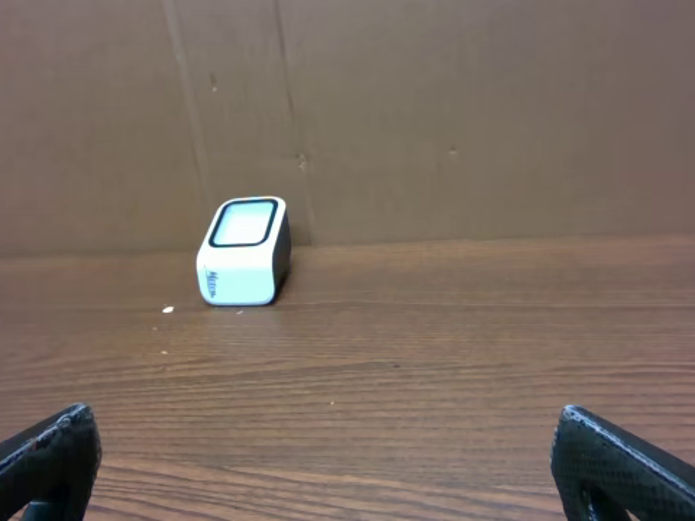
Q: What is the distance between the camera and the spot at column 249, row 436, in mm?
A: 349 millimeters
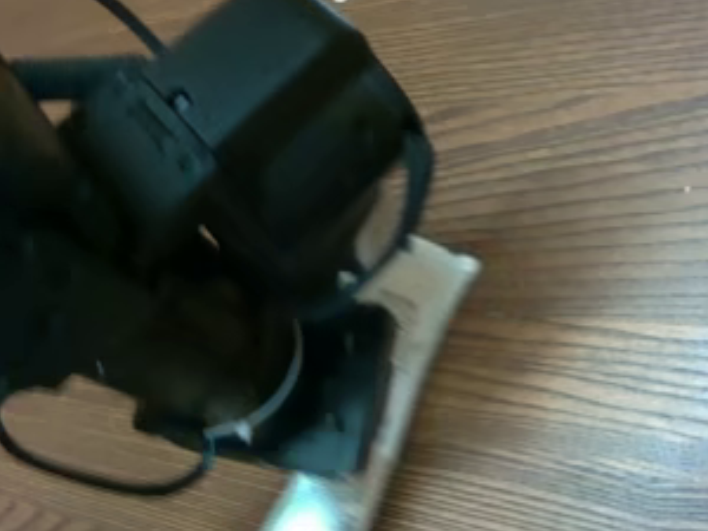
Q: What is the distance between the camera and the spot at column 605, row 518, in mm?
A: 363 millimeters
